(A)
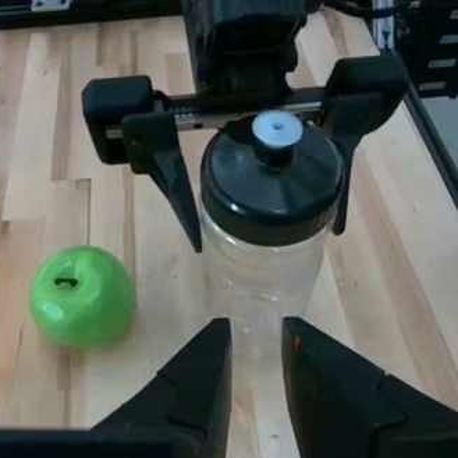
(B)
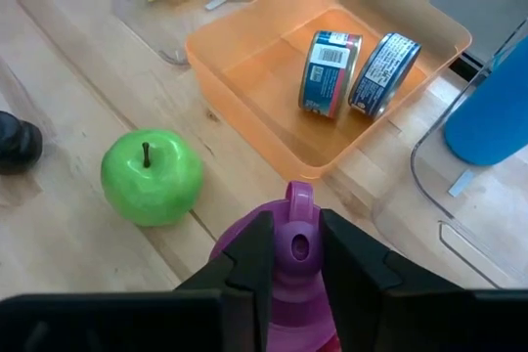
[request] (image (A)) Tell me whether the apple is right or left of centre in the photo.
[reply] left
